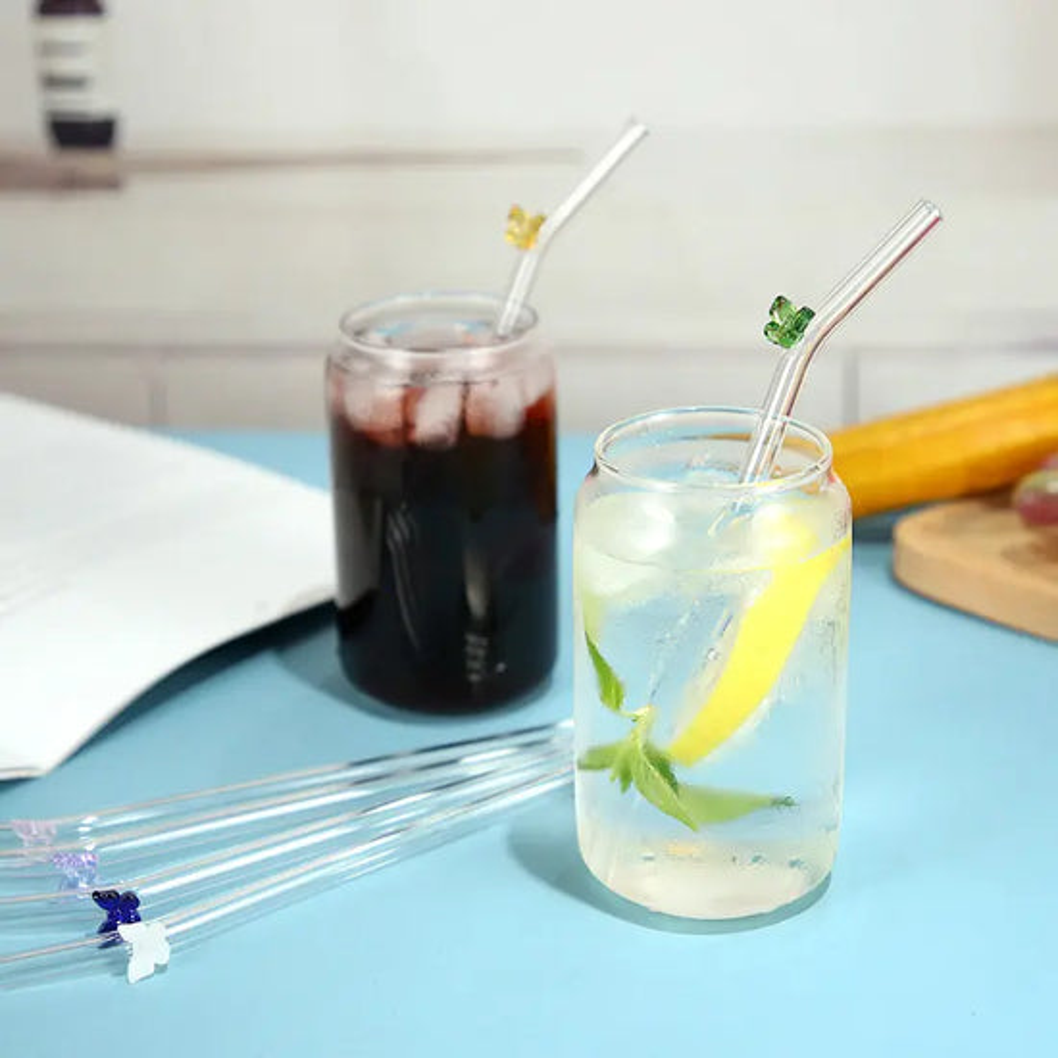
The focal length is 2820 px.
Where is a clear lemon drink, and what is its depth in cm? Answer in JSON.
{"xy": [708, 666], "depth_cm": 75.6}
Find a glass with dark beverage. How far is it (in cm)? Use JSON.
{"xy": [443, 501], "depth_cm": 87.8}
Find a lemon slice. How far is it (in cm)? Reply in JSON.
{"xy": [758, 649], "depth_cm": 75.4}
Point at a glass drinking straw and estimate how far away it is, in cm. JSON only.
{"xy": [824, 329], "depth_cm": 74.4}
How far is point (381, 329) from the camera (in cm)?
90.3
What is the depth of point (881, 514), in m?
1.08
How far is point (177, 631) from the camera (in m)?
0.94
